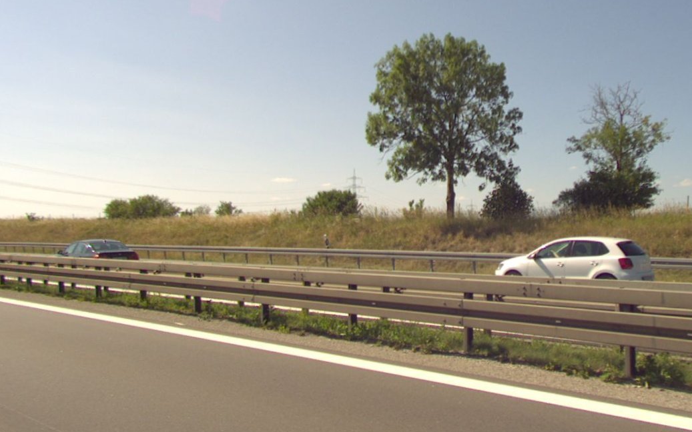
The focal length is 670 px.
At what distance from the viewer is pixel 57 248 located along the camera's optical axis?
58785 mm

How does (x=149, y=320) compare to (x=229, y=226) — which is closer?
(x=149, y=320)

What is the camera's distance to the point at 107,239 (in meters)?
54.8

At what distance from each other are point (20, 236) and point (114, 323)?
6379cm

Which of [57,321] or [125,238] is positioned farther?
[125,238]

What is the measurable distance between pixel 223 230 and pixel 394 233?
53.0 ft

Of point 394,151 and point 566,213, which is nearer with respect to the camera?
point 566,213

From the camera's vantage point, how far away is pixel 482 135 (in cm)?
3158

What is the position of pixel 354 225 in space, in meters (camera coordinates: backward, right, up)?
(-37.30, 0.54, -0.48)

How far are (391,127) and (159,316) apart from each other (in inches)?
807

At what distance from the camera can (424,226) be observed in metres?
34.4

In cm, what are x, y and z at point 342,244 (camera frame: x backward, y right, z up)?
(-3408, -11, -139)

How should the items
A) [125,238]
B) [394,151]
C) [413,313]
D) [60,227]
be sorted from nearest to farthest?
1. [413,313]
2. [394,151]
3. [125,238]
4. [60,227]

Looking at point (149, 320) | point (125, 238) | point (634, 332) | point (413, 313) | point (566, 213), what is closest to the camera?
point (634, 332)

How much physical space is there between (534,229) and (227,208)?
2810 centimetres

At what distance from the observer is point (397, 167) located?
32087mm

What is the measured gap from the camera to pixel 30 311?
13802mm

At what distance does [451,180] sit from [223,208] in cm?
2277

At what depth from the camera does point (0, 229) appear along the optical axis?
7708 centimetres

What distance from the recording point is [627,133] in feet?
92.6

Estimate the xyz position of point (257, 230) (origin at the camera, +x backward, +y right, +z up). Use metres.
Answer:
(-42.67, -5.45, -0.87)

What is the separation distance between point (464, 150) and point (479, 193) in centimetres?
217

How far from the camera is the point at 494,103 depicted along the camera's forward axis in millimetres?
31509
